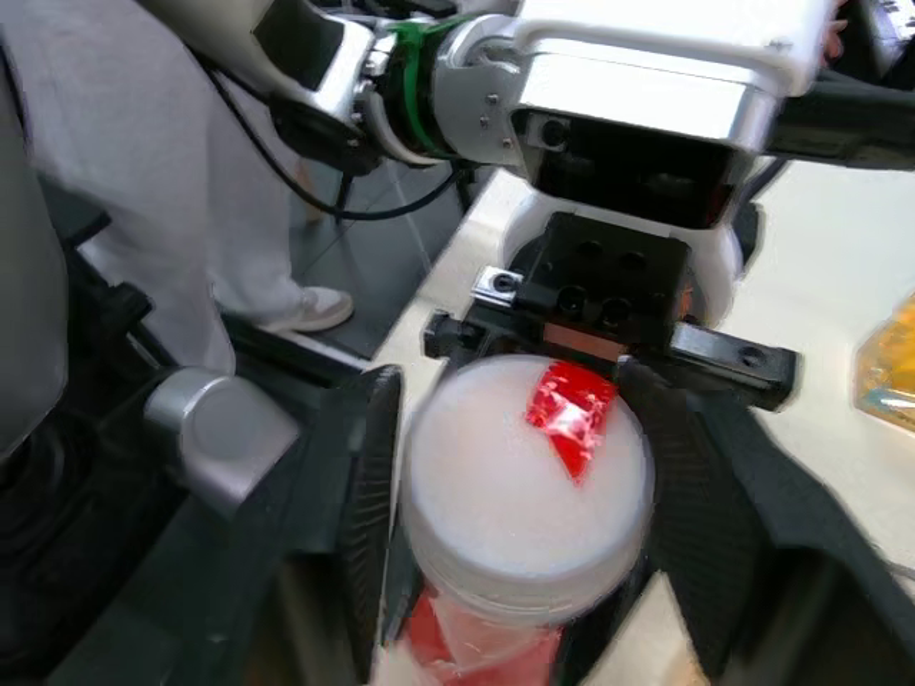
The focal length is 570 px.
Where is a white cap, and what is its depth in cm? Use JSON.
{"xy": [525, 543], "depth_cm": 8.4}
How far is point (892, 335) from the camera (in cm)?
32.6
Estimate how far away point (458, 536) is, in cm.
8.4
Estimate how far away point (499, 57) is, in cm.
21.7
